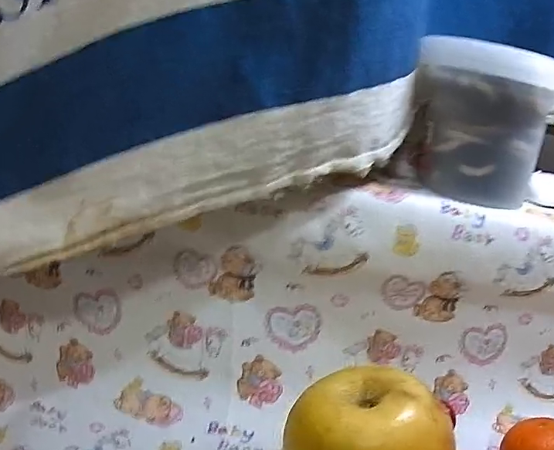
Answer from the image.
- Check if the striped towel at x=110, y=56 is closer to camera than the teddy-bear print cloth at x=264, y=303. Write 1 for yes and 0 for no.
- 1
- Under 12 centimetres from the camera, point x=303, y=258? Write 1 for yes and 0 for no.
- 0
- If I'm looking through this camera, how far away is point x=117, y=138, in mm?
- 236 millimetres
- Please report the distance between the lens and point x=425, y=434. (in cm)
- 18.9 centimetres
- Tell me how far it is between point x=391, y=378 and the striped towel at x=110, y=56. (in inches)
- 8.6 inches
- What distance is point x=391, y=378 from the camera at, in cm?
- 21.7 centimetres
